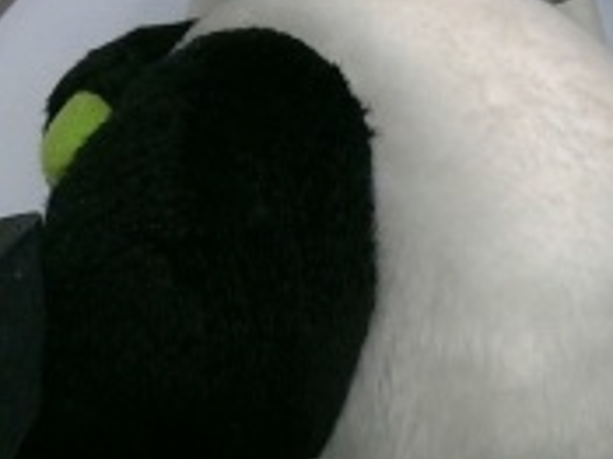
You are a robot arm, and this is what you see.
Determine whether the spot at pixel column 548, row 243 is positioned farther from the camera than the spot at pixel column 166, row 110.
nope

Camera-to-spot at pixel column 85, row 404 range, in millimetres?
93

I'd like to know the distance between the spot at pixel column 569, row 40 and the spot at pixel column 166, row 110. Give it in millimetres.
63

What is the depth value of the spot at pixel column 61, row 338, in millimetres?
91

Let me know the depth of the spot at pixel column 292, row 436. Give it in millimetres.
99

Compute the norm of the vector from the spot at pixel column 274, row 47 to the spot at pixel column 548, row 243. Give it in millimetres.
52

